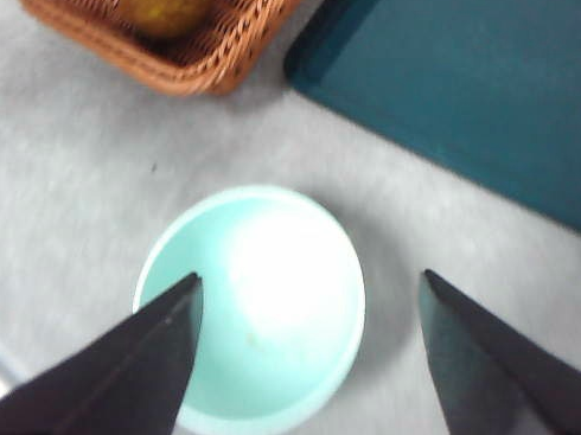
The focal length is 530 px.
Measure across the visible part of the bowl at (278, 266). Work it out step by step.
Physical size ≈ 12.6 cm
Opposite edges: (212, 197), (299, 422)
Size in pixels = √((299 - 212)² + (422 - 197)²) = 241 px
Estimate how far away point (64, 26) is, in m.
0.36
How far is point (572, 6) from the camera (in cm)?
34.9
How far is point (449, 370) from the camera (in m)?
0.10
